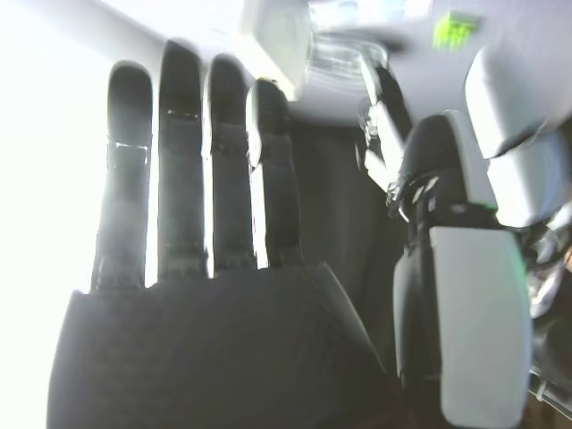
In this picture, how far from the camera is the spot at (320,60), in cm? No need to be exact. about 37 centimetres
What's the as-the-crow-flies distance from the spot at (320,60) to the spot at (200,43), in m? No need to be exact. about 0.20 metres
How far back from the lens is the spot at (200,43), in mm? about 430 millimetres
